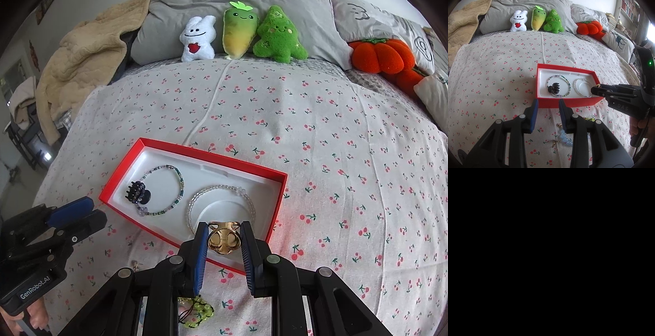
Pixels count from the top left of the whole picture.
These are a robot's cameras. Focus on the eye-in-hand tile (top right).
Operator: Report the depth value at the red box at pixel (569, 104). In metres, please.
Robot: 0.170
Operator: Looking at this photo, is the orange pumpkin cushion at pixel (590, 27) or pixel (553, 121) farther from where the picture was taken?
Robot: orange pumpkin cushion at pixel (590, 27)
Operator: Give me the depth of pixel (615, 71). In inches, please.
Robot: 14.2
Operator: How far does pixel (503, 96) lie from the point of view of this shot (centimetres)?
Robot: 17.3
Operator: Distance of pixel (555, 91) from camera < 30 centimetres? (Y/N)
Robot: Y
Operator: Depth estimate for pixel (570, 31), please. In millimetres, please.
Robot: 644
